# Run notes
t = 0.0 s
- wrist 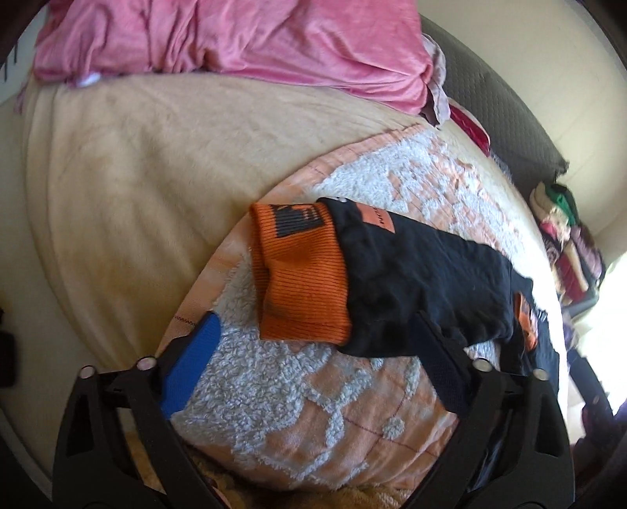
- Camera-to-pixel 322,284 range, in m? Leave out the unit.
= 0.122
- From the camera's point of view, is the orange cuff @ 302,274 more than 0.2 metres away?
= no
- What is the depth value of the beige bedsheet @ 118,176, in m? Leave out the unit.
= 0.115
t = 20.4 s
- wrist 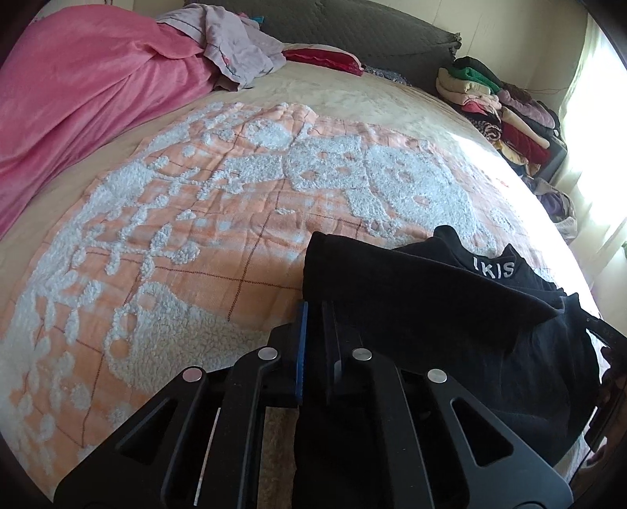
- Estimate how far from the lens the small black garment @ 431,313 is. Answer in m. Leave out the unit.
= 0.144
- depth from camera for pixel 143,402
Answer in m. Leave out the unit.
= 0.092
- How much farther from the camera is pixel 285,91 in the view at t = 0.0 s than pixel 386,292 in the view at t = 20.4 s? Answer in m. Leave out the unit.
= 0.136
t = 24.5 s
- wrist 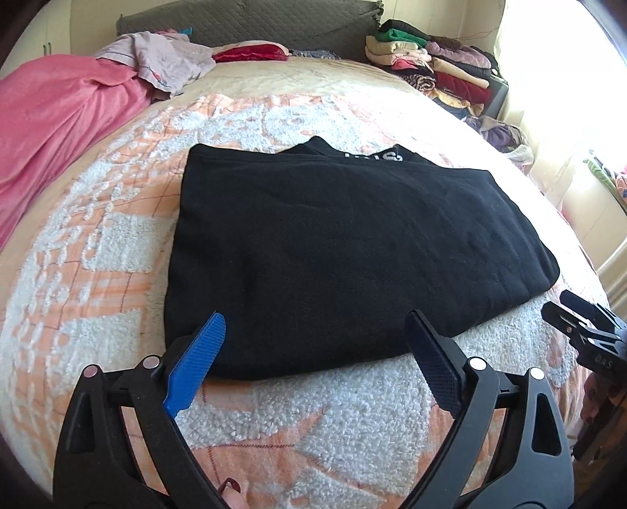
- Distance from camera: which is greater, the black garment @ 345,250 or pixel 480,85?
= pixel 480,85
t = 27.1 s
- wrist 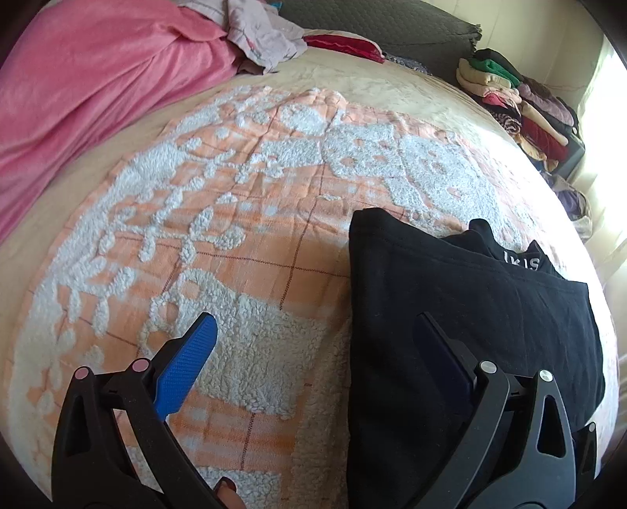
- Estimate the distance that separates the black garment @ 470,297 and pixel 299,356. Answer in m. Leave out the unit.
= 0.115
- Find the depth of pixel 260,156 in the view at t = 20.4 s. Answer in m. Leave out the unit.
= 0.272
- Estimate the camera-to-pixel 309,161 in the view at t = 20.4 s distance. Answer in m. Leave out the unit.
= 0.283
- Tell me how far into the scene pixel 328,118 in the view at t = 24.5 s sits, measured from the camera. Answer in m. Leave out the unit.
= 0.397
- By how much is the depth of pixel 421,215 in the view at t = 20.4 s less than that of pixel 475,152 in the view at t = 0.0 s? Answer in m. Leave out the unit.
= 0.650
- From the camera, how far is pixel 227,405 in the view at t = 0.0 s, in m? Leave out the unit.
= 0.097
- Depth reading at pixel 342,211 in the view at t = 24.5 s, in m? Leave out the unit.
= 0.191
